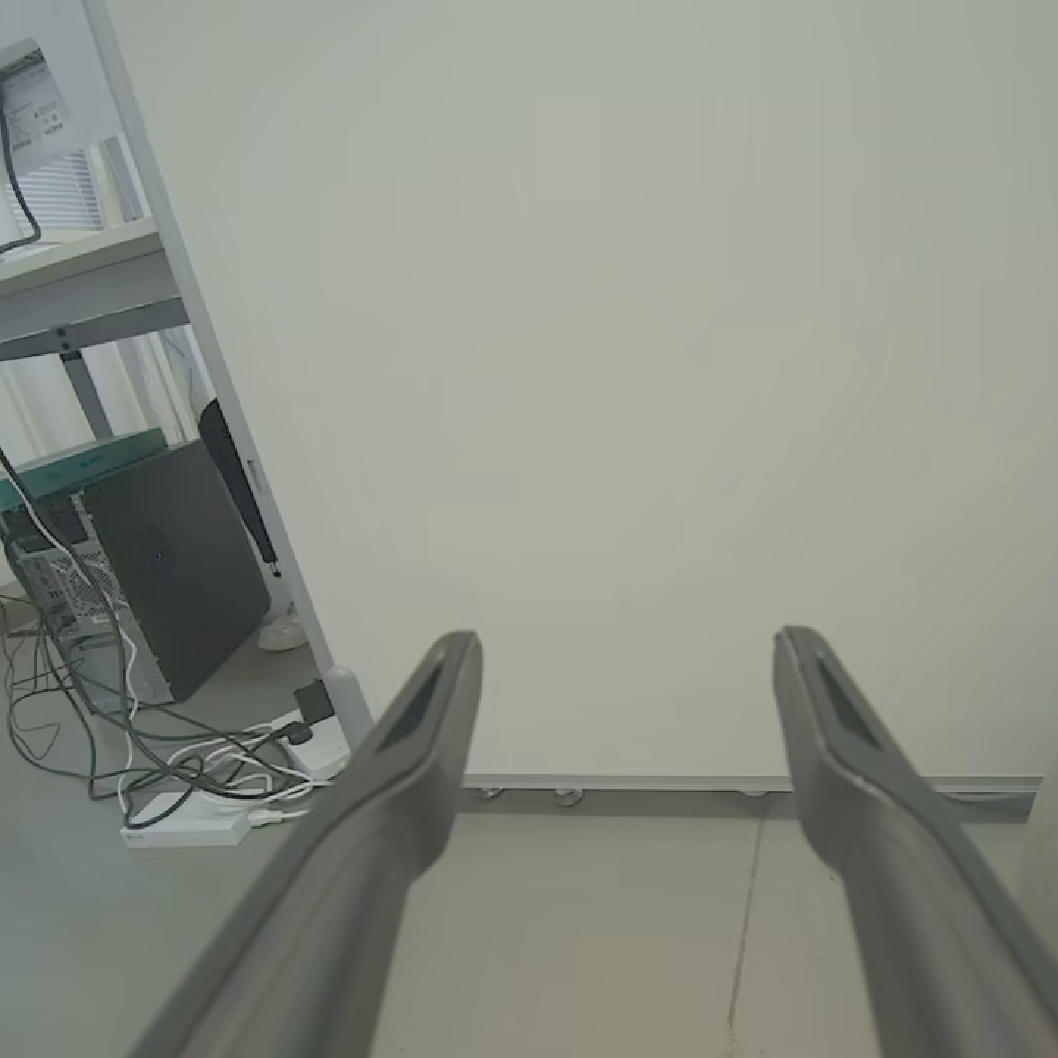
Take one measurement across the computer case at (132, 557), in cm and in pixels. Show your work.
True span: about 45.2 cm
Edge pixels: (97, 481), (193, 689)
Apparent span = sqrt((193 - 97)^2 + (689 - 481)^2) = 229 px
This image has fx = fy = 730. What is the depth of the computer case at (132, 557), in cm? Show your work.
Distance = focal length * true span / apparent span = 730 * 45.2 / 229 = 144.1 cm
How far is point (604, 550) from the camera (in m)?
0.743
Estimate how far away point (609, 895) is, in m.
0.784
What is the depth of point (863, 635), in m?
0.718
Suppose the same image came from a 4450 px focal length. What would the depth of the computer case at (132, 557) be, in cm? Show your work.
Distance = focal length * true span / apparent span = 4450 * 45.2 / 229 = 878.3 cm
